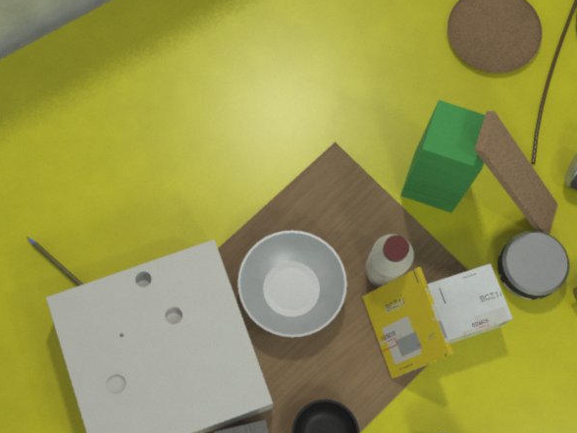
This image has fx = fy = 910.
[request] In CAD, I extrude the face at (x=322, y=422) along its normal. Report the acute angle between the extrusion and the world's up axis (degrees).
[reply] Roughly 1 degree.
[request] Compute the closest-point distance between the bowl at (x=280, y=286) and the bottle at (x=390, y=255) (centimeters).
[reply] Roughly 3 cm.
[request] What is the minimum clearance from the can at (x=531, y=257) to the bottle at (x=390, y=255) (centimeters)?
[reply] Roughly 12 cm.
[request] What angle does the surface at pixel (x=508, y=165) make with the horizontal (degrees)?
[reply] Roughly 56 degrees.
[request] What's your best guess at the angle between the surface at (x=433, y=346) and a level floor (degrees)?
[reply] Roughly 53 degrees.
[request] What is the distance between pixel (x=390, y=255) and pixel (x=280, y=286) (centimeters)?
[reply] Roughly 17 cm.
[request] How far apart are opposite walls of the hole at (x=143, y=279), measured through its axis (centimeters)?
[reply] Roughly 2 cm.
